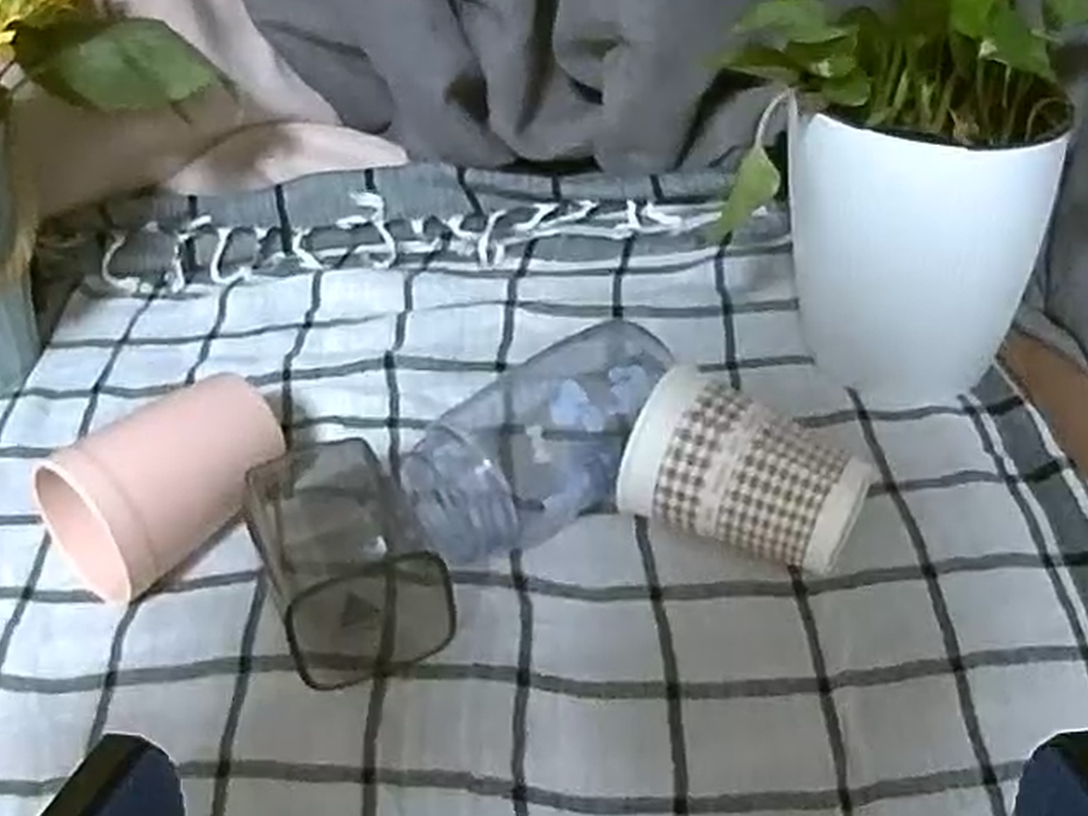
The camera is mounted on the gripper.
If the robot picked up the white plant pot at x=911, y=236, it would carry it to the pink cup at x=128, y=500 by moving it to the left in the frame.
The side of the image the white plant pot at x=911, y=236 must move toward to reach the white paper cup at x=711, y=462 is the left.
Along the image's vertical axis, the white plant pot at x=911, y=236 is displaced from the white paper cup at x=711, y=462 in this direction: up.
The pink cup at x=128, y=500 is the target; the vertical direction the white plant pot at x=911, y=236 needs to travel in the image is down.
